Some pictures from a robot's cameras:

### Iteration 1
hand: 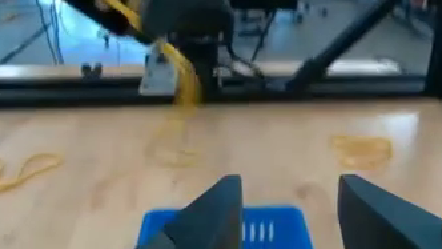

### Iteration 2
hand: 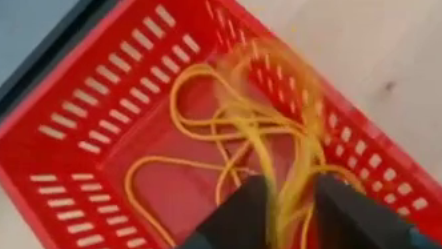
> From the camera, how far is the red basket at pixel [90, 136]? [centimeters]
20.6 centimetres
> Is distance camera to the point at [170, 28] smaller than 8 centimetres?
nope
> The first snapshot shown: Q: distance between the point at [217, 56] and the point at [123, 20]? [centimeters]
32.7 centimetres
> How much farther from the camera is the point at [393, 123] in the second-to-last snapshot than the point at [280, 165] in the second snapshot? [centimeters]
36.2 centimetres
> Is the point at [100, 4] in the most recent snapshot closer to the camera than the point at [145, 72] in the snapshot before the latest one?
yep
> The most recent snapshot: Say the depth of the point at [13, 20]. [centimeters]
133.4 centimetres
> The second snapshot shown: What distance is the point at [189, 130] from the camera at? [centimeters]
21.2 centimetres
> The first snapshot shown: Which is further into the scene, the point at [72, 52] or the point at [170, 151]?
the point at [72, 52]
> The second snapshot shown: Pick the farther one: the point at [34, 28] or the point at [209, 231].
the point at [34, 28]
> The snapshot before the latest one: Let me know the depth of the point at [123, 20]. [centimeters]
29.6 centimetres
